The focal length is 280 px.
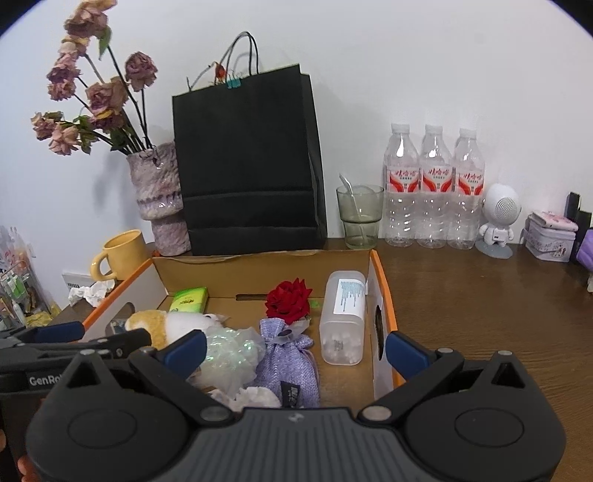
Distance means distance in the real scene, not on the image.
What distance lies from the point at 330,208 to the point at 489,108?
15.30 inches

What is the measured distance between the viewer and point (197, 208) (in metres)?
0.479

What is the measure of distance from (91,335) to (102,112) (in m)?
0.361

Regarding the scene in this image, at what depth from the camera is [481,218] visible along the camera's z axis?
0.436 meters

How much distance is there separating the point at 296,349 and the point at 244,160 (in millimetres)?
315

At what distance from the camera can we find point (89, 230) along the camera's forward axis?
0.760 metres

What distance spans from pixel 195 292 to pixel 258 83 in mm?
332

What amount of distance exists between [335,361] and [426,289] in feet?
0.631

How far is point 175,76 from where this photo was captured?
1.506 feet

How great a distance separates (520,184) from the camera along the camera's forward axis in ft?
1.326

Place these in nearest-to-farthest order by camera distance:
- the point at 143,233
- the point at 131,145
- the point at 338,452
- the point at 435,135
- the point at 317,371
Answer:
the point at 338,452 < the point at 317,371 < the point at 435,135 < the point at 131,145 < the point at 143,233

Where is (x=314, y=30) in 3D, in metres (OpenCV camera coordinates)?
(0.031, -0.434, 0.368)

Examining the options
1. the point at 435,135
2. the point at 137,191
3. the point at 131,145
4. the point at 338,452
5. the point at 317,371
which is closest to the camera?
the point at 338,452

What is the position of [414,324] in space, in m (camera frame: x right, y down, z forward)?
(0.141, 0.070, 0.308)

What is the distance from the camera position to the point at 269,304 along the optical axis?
1.029 ft

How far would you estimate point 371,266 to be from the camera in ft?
1.056

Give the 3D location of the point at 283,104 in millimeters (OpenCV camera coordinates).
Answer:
(-22, -242, 359)

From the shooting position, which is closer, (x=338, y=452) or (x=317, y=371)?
(x=338, y=452)

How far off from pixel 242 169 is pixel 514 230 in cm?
56.1

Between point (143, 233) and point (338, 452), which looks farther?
point (143, 233)

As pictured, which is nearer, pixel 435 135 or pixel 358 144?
pixel 435 135

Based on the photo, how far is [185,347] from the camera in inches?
4.23

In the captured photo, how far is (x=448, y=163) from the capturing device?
1.310ft
